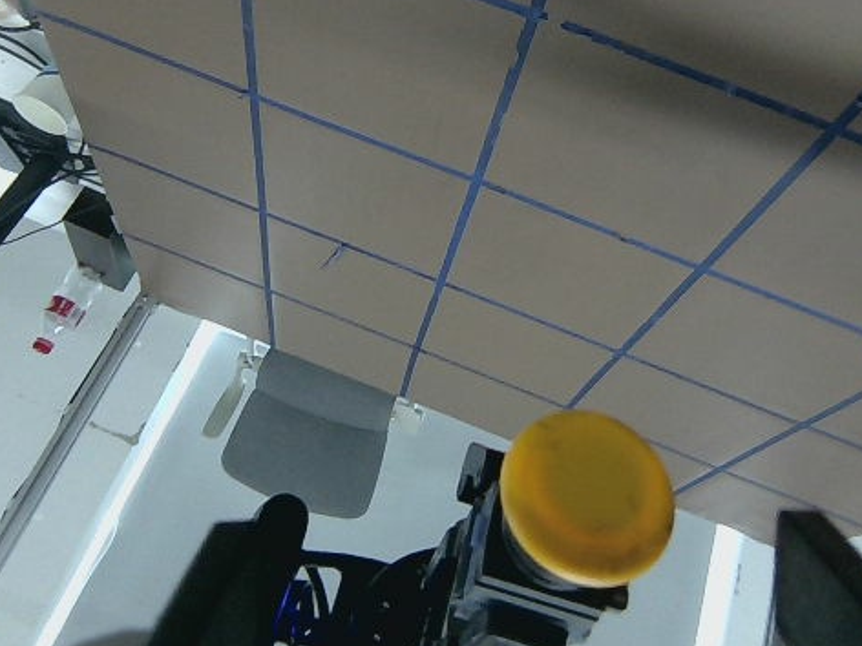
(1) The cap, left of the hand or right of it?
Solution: right
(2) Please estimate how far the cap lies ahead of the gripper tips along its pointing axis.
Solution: about 9.1 centimetres
